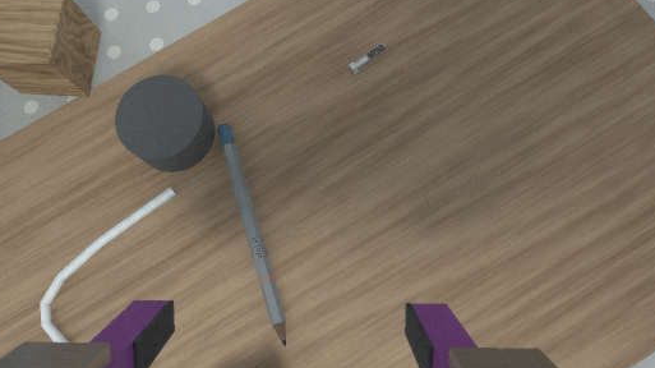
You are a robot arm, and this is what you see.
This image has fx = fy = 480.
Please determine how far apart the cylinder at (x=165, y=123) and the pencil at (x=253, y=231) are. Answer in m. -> ~0.071 meters
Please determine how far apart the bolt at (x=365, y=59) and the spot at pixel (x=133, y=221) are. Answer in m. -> ~0.154 meters
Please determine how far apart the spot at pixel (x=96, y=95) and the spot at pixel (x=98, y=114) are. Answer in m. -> ~0.012 meters
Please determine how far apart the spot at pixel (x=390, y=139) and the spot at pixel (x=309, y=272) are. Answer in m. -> ~0.083 meters
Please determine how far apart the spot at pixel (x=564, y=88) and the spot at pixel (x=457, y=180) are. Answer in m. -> ~0.079 meters
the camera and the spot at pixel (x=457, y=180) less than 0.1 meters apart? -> no
